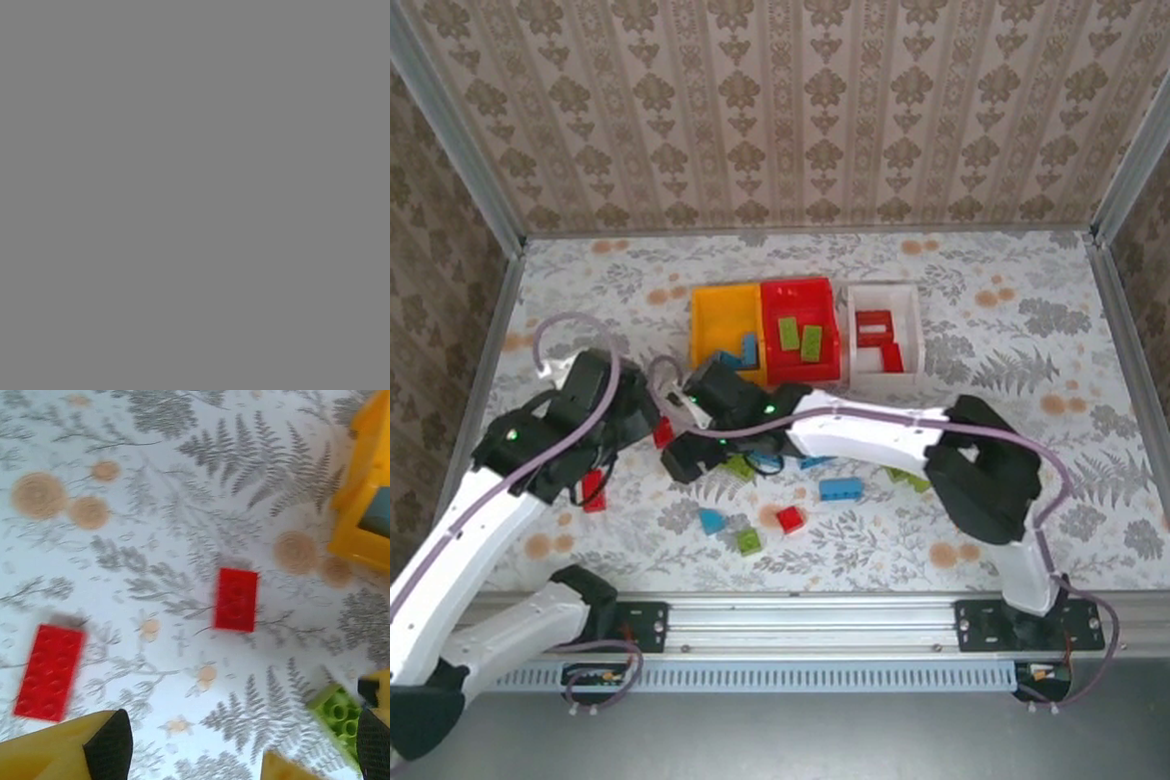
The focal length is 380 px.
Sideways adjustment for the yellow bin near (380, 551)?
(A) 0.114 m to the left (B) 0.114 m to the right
B
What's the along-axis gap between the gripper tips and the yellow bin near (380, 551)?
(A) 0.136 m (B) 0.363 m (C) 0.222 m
C
